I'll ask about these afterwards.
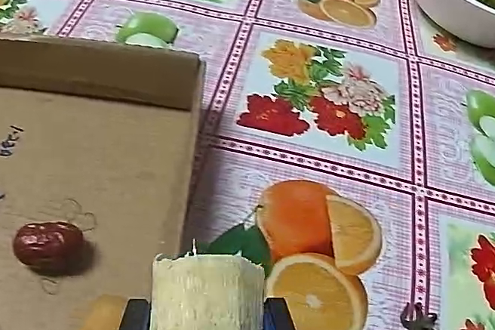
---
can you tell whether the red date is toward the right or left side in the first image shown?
left

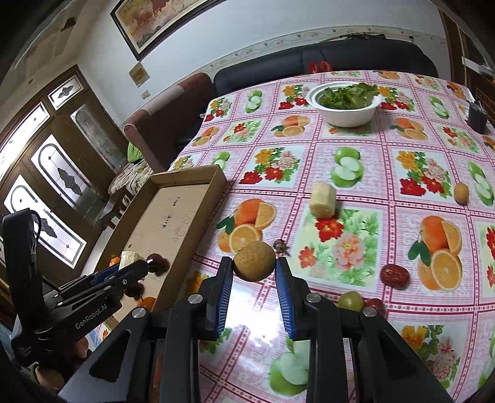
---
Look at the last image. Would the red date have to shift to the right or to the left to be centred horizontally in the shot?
left

